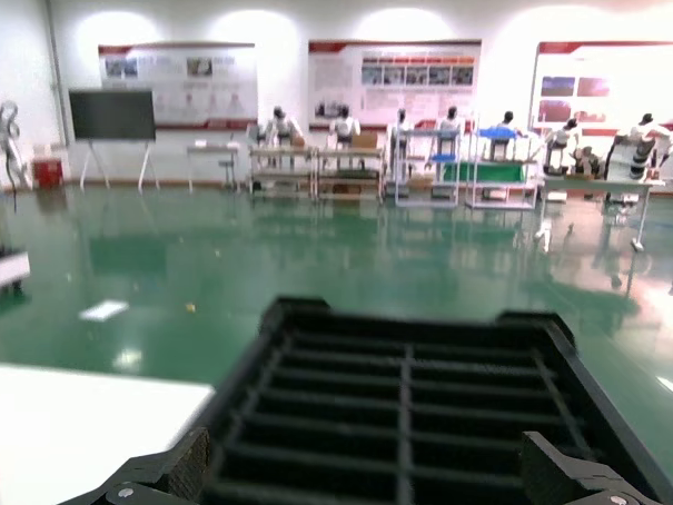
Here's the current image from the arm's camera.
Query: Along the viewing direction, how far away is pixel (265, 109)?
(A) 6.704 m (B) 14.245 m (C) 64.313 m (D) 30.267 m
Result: A
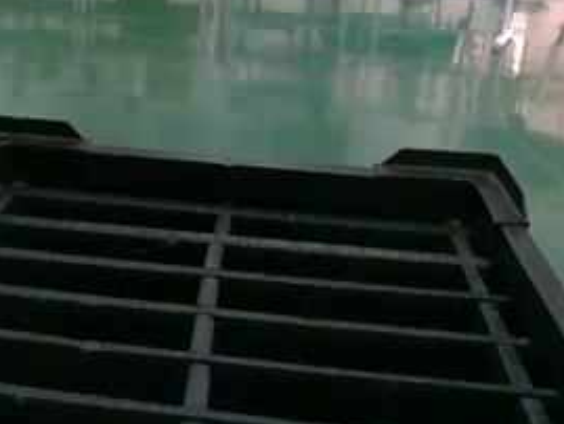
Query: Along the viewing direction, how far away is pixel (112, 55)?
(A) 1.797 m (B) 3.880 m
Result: B
